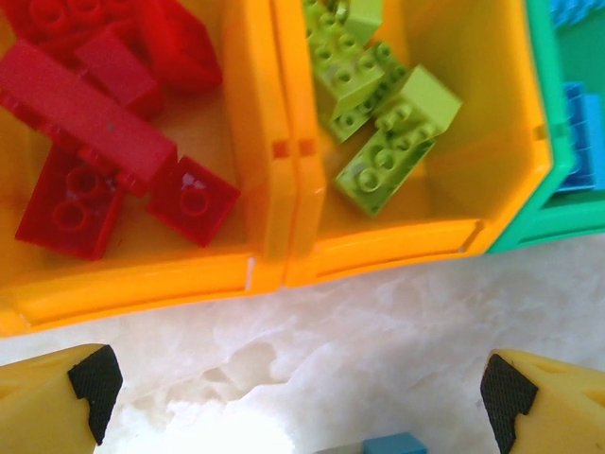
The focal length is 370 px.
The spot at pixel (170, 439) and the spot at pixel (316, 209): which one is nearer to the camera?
That's the spot at pixel (316, 209).
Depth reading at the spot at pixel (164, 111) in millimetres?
195 mm from the camera.
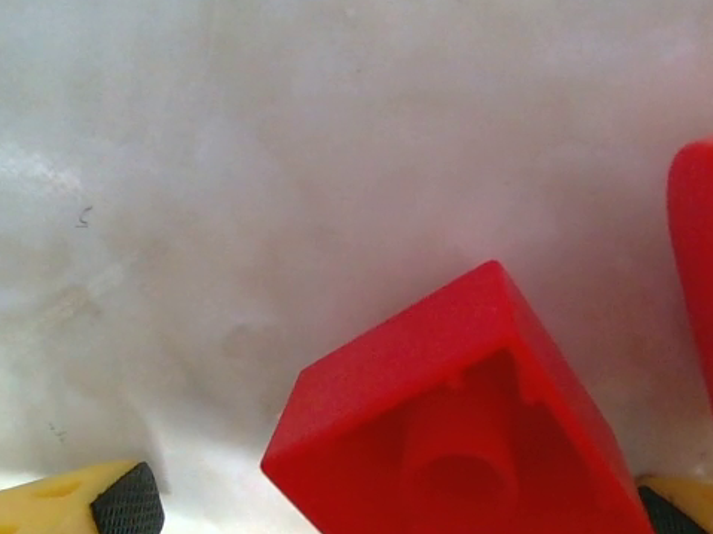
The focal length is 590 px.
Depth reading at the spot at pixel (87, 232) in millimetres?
83 mm from the camera.
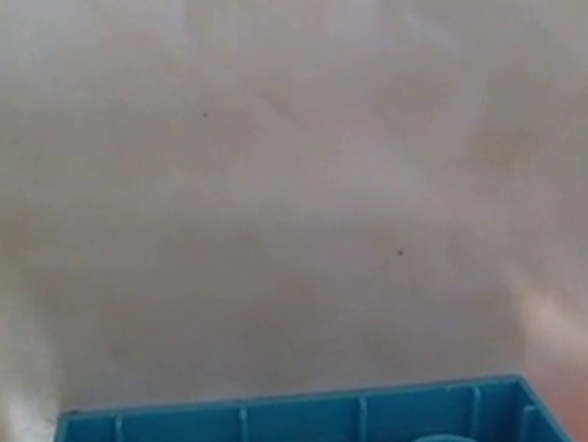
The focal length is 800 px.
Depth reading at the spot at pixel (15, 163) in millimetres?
92 mm from the camera.
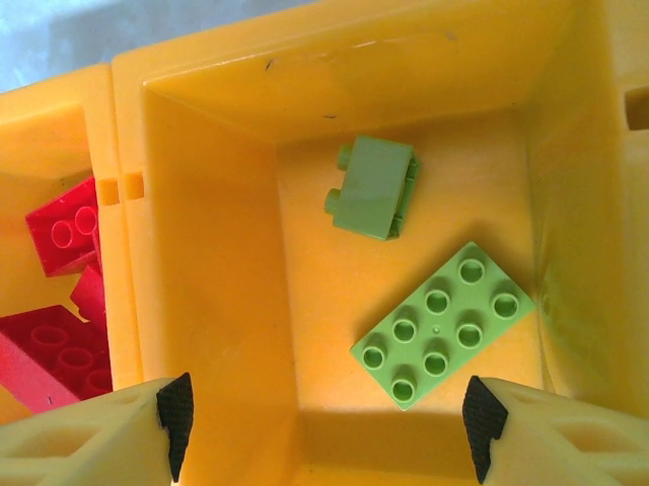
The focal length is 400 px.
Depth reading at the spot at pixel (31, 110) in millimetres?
113 mm from the camera.
